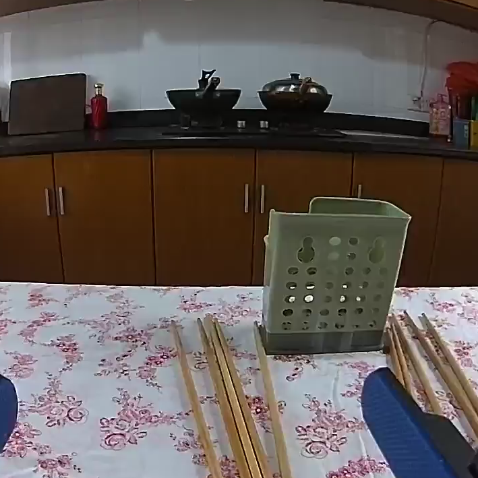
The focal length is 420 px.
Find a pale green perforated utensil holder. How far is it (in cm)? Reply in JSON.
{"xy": [332, 257], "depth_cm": 35.4}
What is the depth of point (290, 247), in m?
0.35
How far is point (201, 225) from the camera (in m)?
1.54
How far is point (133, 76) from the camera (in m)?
1.89
